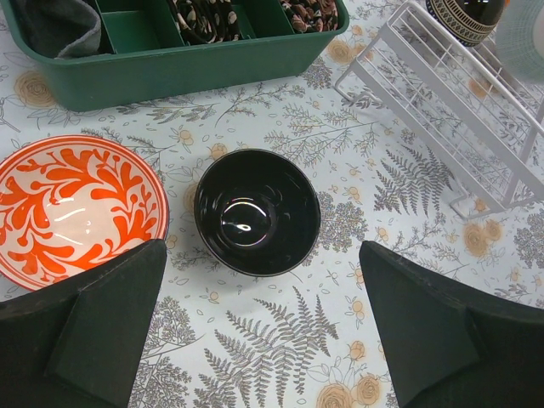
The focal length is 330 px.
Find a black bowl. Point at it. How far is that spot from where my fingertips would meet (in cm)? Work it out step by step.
Where the fingertips would meet: pixel (262, 247), depth ~ 14.9 cm
Black bowl: pixel (257, 214), depth ~ 32.8 cm
Ahead = object depth - fingertip depth = 32.8 - 14.9 = 17.9 cm
Right of the fingertips ~ -0.6 cm
Down from the fingertips ~ -1.1 cm
Straight-line distance = sqrt(ahead**2 + right**2 + down**2) = sqrt(17.9**2 + (-0.6)**2 + (-1.1)**2) = 17.9 cm
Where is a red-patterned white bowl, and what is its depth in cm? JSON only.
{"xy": [82, 200], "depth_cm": 26.7}
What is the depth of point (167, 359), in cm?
28.2
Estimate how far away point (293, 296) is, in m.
0.335
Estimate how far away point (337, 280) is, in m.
0.357
